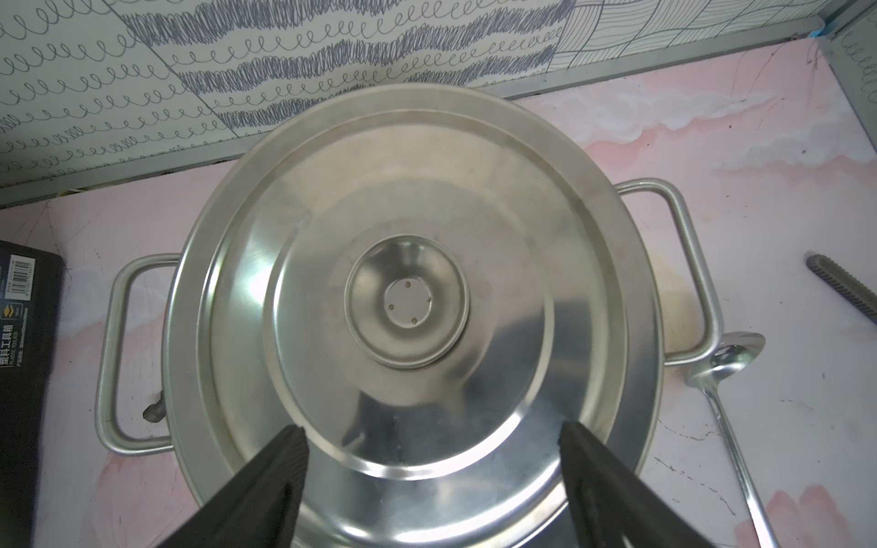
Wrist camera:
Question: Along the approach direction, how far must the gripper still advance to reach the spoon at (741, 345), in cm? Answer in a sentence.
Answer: The spoon at (741, 345) lies ahead of the gripper tips, along the gripper axis, by 16.0 cm.

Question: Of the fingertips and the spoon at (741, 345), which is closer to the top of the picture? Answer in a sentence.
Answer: The spoon at (741, 345) is nearer the top of the picture than the fingertips.

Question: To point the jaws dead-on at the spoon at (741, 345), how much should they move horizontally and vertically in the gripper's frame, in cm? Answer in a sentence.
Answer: The sideways and vertical offset from the gripper's axis to the spoon at (741, 345) is 28.5 cm right and 10.0 cm down.

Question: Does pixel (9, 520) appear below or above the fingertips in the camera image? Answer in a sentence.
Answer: Pixel (9, 520) appears below the fingertips in the camera image.

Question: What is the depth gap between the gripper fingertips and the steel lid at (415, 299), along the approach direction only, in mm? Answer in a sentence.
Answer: The fingertips would draw even with the steel lid at (415, 299) after a forward move of 68 mm.

